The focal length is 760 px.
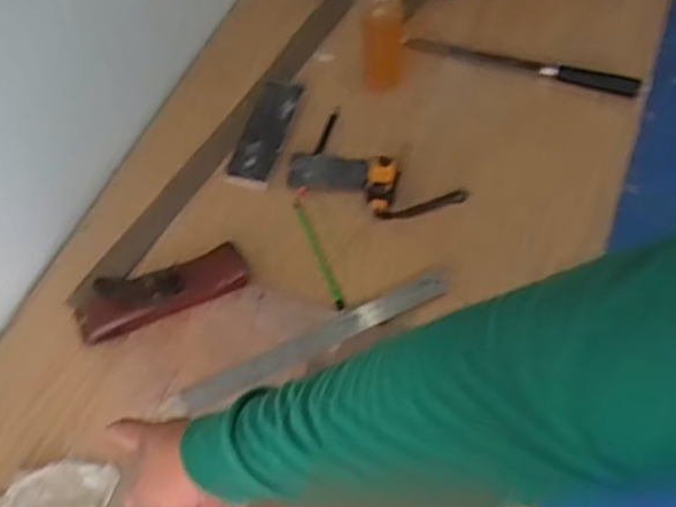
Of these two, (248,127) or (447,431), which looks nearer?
(447,431)

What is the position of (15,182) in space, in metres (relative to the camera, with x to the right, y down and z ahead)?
(-0.380, -0.083, 0.890)

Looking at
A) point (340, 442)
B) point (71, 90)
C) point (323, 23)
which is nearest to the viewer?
point (340, 442)

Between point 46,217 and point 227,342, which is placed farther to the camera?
point 46,217

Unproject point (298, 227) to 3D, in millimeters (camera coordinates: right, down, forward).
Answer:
(-47, -31, 924)

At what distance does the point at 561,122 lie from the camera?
0.988 meters

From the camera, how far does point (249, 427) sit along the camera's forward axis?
479 mm

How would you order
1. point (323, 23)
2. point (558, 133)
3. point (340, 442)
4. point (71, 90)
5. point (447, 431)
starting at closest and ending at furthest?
point (447, 431) → point (340, 442) → point (71, 90) → point (558, 133) → point (323, 23)

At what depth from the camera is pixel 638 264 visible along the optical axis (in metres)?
0.311

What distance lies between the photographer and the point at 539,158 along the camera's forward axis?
0.972 metres

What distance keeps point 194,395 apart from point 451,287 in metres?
0.307

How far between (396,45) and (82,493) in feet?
2.135

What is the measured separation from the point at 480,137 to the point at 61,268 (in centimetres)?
55.0

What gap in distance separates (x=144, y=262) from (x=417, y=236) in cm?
33.7

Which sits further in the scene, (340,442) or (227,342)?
(227,342)

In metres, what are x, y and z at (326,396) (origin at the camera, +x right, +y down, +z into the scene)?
(-0.007, 0.082, 0.438)

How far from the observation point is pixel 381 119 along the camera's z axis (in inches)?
39.86

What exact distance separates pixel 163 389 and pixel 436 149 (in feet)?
1.522

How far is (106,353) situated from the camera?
867 mm

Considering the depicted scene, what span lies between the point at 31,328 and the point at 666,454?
0.767 metres

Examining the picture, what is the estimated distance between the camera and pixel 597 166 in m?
0.951

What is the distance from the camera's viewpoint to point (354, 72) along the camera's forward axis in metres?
0.989

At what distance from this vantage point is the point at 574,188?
37.49 inches
